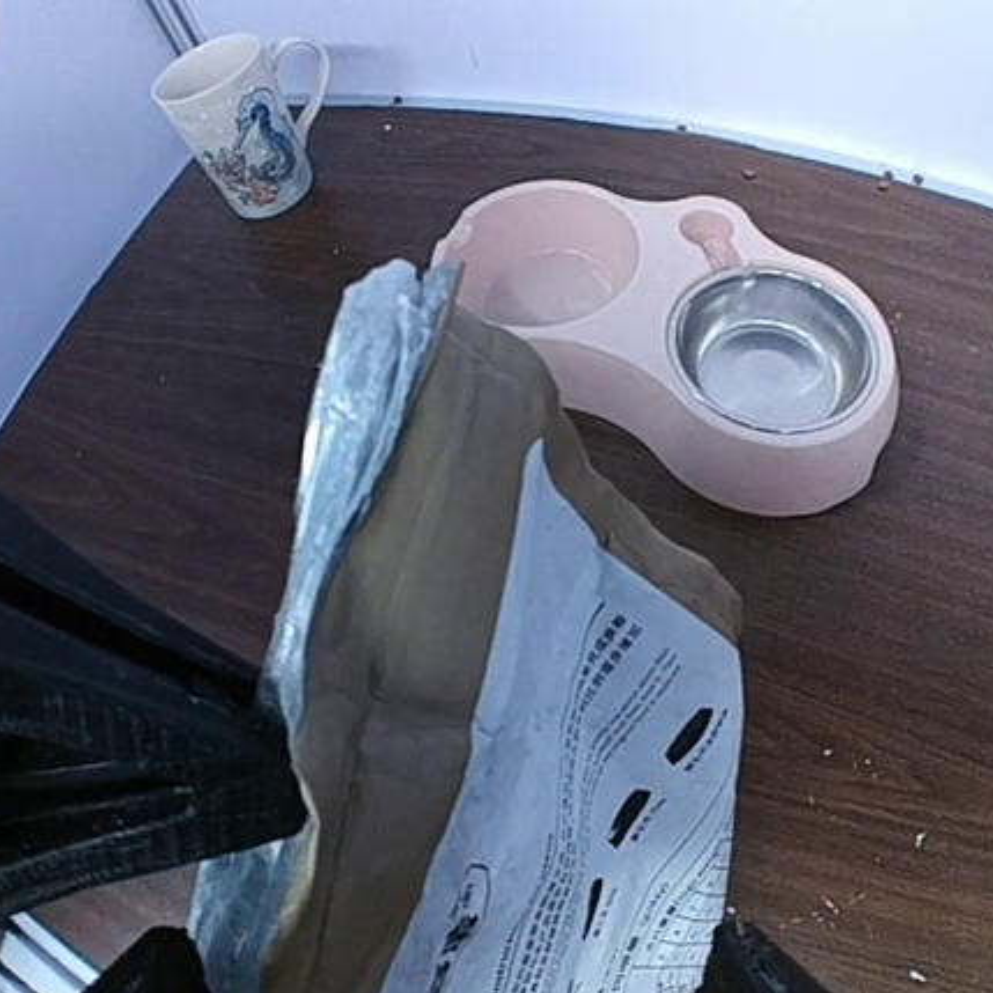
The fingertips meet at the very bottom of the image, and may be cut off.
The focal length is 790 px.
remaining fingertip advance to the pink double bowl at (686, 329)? Looks like 37 cm.
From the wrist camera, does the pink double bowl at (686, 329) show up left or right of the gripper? Right for the pink double bowl at (686, 329).
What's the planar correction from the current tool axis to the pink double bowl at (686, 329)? Move the gripper 14 cm to the right and 3 cm up.
